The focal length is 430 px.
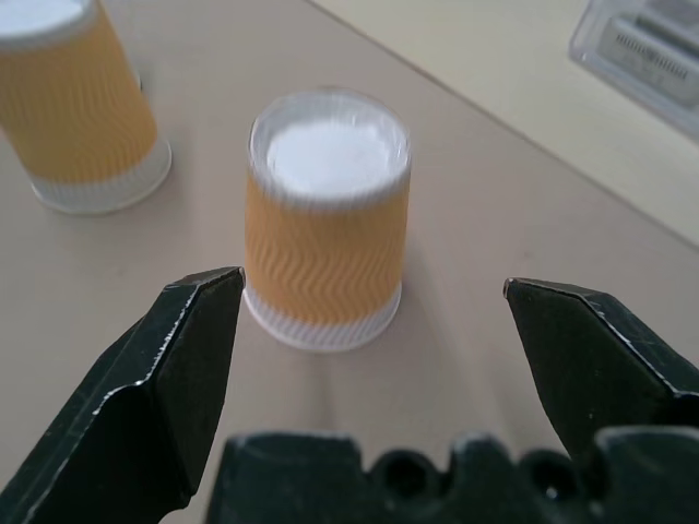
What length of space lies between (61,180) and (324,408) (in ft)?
0.52

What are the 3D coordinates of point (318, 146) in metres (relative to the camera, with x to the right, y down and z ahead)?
(-0.009, -0.039, 0.148)

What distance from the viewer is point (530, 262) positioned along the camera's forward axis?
230 mm

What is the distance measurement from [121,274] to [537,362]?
7.40 inches

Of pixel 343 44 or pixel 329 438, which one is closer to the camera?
pixel 329 438

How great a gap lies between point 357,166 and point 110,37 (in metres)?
0.13

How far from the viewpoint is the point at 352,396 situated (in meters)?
0.18

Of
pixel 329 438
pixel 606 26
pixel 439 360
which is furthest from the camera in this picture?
pixel 606 26

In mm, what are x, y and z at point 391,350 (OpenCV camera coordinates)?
(21, 40, 193)

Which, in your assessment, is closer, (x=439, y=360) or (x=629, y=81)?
(x=439, y=360)

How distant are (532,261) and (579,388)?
16.7 cm

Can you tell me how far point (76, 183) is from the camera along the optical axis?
19.8cm

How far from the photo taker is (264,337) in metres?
0.19

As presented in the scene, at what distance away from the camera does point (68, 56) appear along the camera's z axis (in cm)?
16.5

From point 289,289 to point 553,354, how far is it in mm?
98

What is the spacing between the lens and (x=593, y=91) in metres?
0.33

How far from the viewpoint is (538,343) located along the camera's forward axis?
0.09m

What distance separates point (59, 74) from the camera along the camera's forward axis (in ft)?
0.54

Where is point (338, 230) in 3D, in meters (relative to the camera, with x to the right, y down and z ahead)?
(-0.002, -0.009, 0.137)

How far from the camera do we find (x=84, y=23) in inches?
6.60

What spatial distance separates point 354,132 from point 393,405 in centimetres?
11.0

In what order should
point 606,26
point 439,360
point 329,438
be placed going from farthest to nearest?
point 606,26 > point 439,360 > point 329,438
